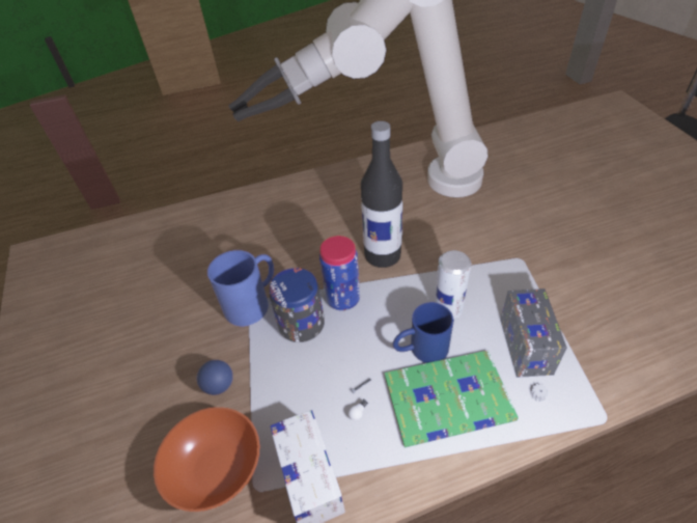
Where along the depth axis is the bowl @ (206, 459), counting from the camera (cm)? Format: JSON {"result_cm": 75.1}
Estimate how far from the lens the bottle @ (382, 202) is. In cm, please. Format: JSON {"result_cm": 86.9}
Please tell me the depth of the mug @ (428, 323) as seen from the camera. In cm, please. Format: JSON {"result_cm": 86.2}
How far away does the spot at pixel (453, 413) sit from the point where this was shot (cm)? Format: JSON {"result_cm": 76.3}
how far away is the ball @ (215, 377) from the camera in this shot
In cm, please. Format: JSON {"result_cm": 79.2}
Which is further off, the spot at pixel (307, 263) or the spot at pixel (258, 275)? Format: JSON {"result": "spot at pixel (307, 263)"}
Tell me the distance between the camera and the spot at pixel (518, 122). In cm, please. Format: JSON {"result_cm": 131.8}
